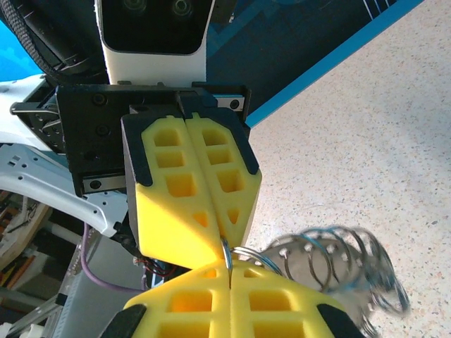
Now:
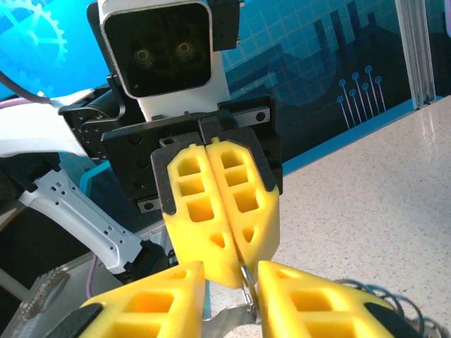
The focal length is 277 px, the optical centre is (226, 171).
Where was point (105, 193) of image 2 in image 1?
hidden
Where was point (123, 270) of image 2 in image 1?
[114, 231]
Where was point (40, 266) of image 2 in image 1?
hidden
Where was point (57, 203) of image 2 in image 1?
[20, 178]
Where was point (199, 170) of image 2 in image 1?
moved
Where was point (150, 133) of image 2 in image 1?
moved
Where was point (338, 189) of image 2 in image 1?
[355, 102]
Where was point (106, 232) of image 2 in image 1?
[85, 198]
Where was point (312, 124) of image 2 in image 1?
[321, 25]
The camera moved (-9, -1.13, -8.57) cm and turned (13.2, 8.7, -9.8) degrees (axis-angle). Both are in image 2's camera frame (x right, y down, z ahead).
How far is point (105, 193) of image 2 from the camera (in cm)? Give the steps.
Match in image 1: hidden, so can't triangulate
Depth by eye ~ 77.8 cm
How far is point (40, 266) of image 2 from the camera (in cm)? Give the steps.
Match in image 1: hidden, so can't triangulate
Depth by eye ~ 181.3 cm
